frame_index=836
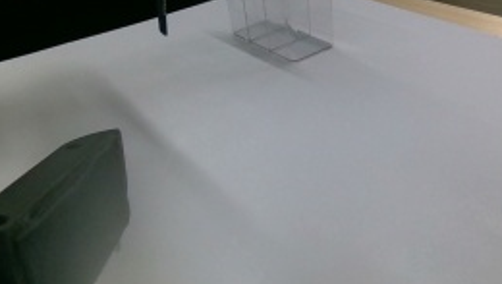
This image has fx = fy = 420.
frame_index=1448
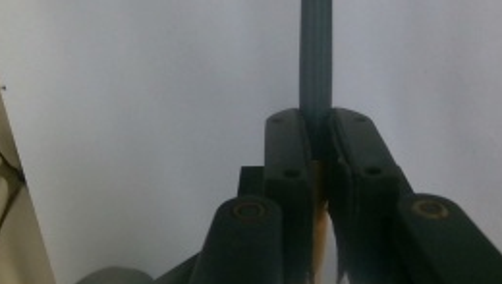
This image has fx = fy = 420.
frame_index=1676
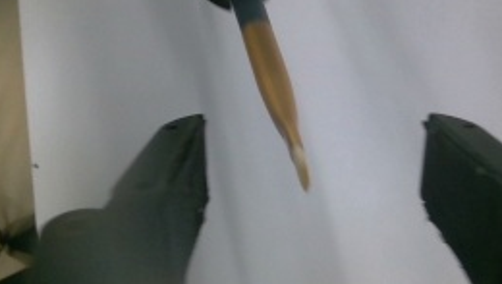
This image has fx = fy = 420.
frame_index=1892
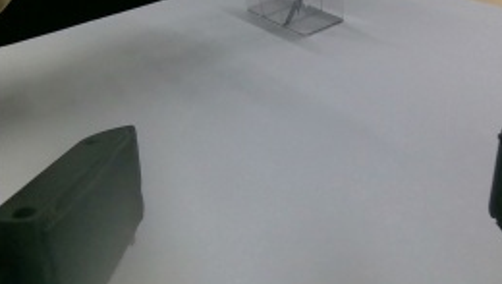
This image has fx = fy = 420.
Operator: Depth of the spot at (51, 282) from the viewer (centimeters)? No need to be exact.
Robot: ~7 cm.
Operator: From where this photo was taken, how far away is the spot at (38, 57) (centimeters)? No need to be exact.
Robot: ~54 cm.
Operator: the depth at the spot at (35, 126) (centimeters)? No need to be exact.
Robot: ~40 cm.
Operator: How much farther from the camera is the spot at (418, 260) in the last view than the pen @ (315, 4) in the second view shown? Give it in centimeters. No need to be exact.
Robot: 13 cm.
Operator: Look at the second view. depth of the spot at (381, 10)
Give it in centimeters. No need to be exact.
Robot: ~17 cm.
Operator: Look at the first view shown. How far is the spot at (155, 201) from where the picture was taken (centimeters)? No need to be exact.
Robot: ~30 cm.
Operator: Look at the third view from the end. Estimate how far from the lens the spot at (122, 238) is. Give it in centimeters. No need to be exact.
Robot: ~19 cm.
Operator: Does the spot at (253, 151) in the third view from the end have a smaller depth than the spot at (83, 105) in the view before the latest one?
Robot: Yes.
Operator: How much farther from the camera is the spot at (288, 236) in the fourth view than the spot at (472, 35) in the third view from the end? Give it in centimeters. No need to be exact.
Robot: 8 cm.
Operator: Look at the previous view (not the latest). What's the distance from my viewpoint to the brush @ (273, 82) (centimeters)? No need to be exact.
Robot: ~10 cm.
